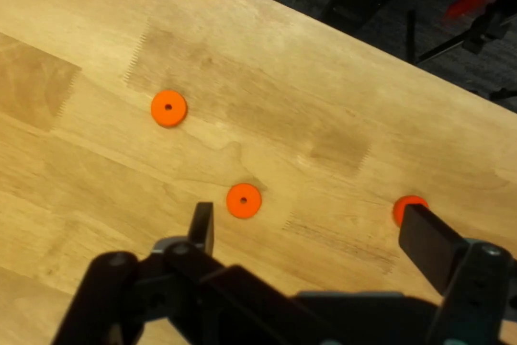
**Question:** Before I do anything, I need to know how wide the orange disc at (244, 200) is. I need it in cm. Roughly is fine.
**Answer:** 4 centimeters

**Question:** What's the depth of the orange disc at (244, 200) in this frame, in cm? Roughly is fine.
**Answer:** 38 centimeters

